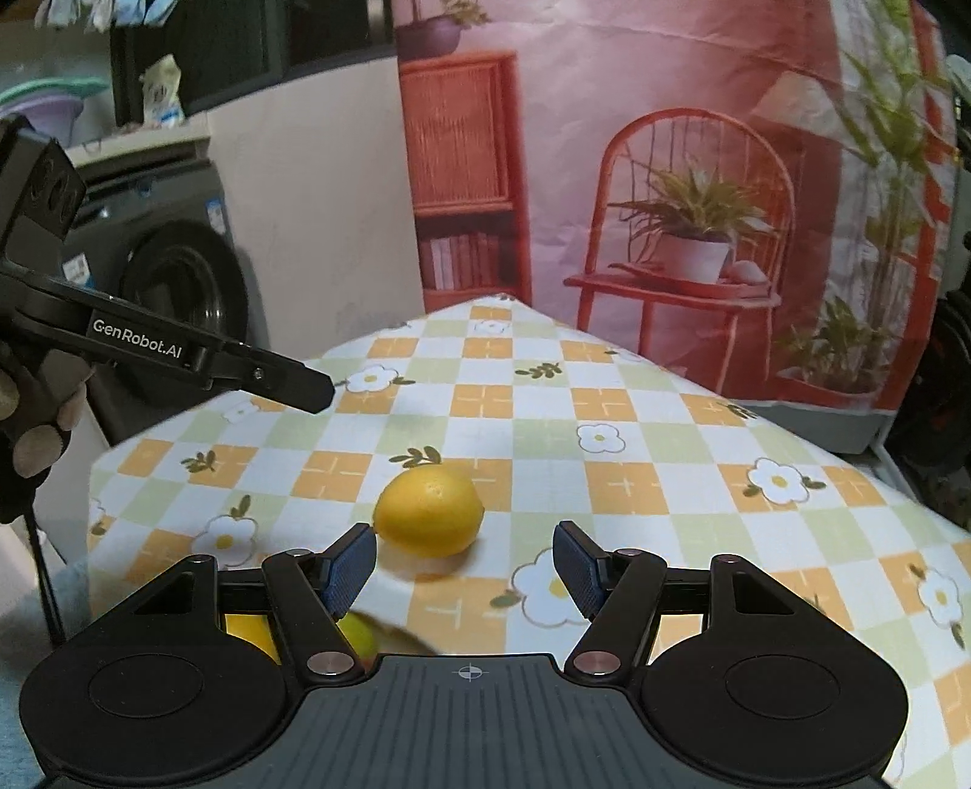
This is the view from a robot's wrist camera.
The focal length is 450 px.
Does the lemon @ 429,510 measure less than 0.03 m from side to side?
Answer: no
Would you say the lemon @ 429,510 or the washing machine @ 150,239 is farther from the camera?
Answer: the washing machine
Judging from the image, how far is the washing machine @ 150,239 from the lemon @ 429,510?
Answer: 0.99 m
